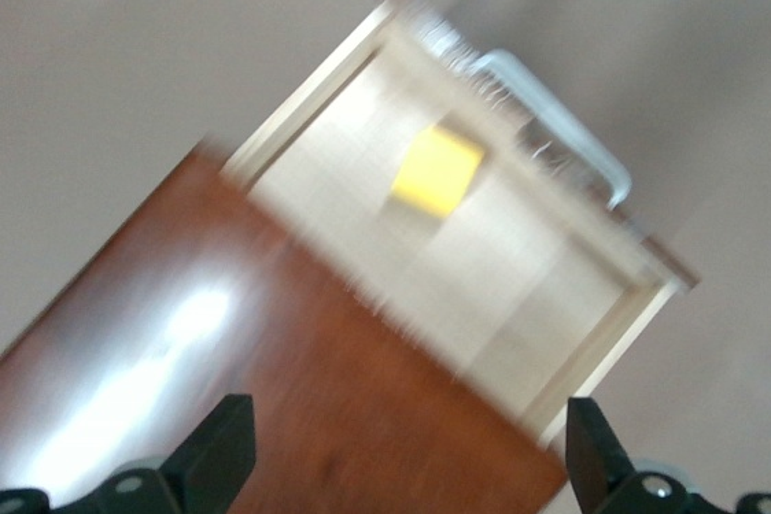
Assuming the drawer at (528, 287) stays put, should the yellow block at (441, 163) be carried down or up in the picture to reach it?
Down.

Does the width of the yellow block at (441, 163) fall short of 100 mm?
Yes.

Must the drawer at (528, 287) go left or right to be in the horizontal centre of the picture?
Left.

